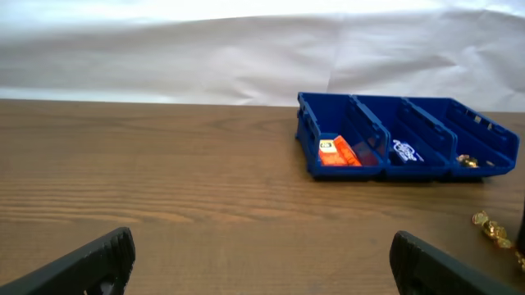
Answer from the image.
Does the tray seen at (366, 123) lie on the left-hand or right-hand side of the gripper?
Right.
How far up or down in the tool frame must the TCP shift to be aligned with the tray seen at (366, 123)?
Down by 0.075 m.
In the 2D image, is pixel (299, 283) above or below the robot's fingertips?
Below.
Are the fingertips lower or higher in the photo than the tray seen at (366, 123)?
Lower.
